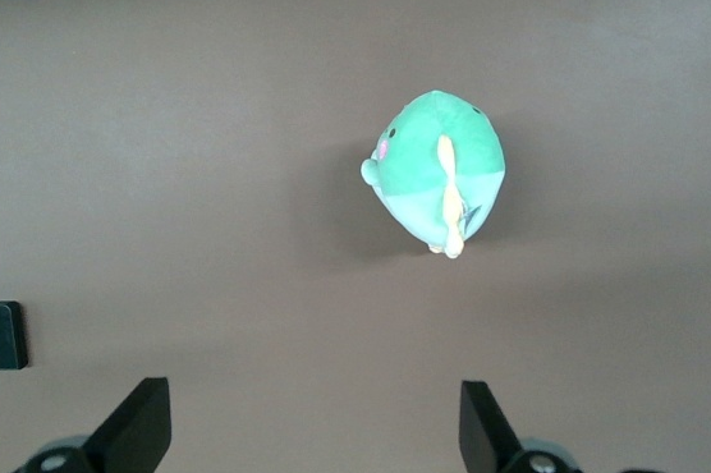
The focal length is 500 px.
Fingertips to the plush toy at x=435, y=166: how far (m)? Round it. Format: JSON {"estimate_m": 0.24}
